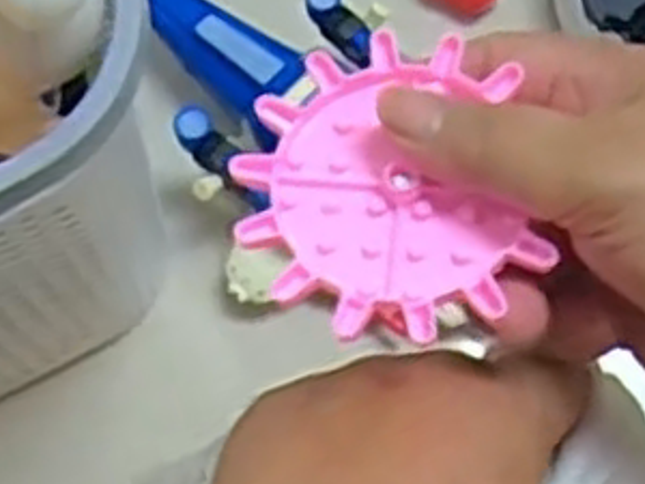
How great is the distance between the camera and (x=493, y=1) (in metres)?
0.845

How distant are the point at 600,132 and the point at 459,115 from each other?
0.034m

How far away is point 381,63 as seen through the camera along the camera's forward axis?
13.16 inches

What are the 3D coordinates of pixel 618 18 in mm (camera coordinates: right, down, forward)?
(171, -129, 785)

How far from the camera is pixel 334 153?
0.329 m

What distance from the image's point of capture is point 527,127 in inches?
11.65

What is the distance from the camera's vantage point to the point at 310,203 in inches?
12.86

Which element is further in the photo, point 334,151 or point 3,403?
point 3,403

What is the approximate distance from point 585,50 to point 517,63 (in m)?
0.017

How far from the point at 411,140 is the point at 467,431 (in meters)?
0.067

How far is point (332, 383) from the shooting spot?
335 mm

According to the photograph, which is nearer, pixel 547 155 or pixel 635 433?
pixel 547 155

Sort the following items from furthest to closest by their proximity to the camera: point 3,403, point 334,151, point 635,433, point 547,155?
point 3,403, point 635,433, point 334,151, point 547,155

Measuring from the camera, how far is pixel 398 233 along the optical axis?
32.1 cm

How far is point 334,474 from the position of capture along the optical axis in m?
0.306

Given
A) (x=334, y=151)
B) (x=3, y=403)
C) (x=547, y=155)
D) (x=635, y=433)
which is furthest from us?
(x=3, y=403)

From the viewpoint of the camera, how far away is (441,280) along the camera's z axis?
1.034 ft

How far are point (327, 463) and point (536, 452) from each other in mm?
50

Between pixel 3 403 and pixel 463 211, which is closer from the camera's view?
pixel 463 211

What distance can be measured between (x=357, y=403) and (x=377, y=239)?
0.038 m

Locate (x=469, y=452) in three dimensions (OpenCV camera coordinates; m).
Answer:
(0.033, 0.047, 0.309)

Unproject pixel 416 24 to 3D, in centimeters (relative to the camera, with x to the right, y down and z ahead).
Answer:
(5.8, -13.5, 85.2)

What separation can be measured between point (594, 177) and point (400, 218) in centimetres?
5.0
